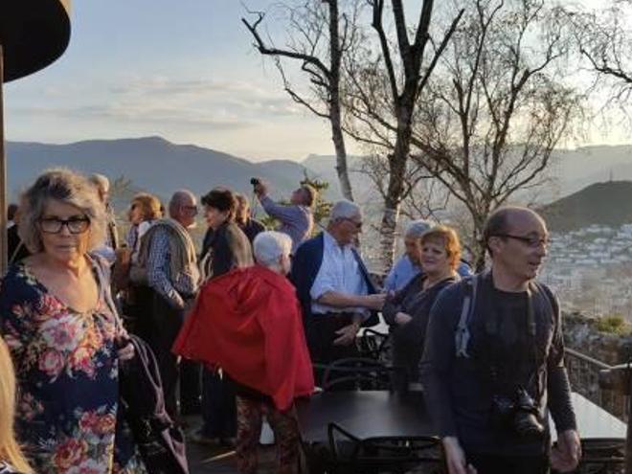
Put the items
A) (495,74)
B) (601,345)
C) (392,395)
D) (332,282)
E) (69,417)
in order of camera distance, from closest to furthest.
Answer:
(69,417)
(392,395)
(332,282)
(601,345)
(495,74)

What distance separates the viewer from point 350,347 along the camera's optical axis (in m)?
6.02

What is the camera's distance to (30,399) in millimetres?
2806

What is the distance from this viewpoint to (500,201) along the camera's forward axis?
19.6 meters

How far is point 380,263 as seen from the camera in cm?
1343

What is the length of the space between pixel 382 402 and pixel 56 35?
317cm

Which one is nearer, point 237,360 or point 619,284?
point 237,360

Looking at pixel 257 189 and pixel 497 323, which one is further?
pixel 257 189

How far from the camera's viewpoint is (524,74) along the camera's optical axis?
18.2m

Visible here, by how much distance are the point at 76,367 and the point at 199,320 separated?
2.26 meters

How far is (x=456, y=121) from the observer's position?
19.6m

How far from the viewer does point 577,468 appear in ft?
11.3

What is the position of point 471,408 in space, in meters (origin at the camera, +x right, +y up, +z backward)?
(0.56, -0.62, -2.98)

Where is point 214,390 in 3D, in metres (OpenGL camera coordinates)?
(-0.76, -1.14, -6.23)

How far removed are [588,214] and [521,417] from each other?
2687 cm

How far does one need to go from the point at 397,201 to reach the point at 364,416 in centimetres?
925

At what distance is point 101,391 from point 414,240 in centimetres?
328

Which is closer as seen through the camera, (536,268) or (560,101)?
(536,268)

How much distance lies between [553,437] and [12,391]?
258 cm

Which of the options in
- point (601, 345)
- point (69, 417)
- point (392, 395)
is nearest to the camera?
point (69, 417)

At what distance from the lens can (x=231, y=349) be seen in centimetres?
488

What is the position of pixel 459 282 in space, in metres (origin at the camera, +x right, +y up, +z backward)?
(0.54, -0.17, -3.12)

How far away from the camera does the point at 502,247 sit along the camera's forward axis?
3.01 meters
